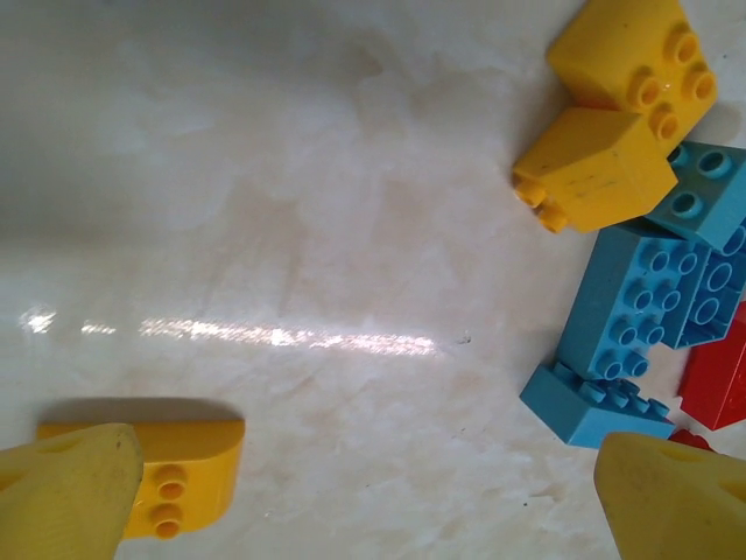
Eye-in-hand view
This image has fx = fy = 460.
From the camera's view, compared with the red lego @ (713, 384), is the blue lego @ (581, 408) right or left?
left

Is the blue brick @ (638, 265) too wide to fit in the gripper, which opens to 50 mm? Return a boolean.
false

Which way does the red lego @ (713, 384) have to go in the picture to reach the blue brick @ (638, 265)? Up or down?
up

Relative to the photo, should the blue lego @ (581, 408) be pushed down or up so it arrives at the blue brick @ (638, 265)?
up

